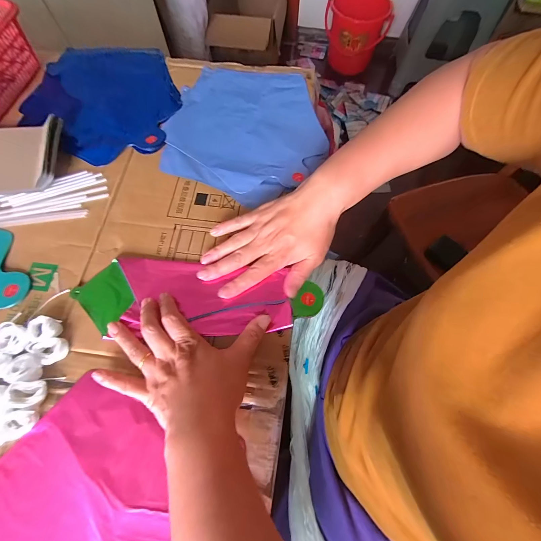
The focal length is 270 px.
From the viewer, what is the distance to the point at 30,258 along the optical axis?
32.6cm

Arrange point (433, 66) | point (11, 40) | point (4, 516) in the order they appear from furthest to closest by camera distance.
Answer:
point (433, 66) → point (11, 40) → point (4, 516)

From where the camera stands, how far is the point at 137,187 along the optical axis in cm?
36.1

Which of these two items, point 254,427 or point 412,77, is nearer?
point 254,427

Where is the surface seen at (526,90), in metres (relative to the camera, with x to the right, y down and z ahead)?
(0.194, -0.136, 0.205)

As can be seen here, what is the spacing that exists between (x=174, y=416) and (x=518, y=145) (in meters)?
0.351

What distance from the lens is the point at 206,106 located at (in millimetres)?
416

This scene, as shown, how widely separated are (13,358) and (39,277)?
0.092 metres

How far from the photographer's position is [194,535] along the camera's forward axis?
0.525ft

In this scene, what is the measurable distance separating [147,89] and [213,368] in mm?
438

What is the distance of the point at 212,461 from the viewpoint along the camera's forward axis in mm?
185

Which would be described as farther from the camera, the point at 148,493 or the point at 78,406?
the point at 78,406

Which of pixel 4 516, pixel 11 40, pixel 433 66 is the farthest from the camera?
pixel 433 66

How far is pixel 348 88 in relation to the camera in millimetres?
1577

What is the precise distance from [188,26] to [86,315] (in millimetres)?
1430

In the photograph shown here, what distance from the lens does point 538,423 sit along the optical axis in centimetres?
14.0

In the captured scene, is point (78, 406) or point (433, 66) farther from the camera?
point (433, 66)

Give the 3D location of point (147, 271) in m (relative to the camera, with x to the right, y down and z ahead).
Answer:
(-0.143, 0.001, 0.315)

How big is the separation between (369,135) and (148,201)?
11.03 inches

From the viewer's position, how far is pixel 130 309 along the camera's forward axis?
0.303m

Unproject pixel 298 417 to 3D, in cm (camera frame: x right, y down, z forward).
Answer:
(4.8, 25.1, 46.0)

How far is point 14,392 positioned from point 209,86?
0.473 m

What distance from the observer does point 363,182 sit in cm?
29.7
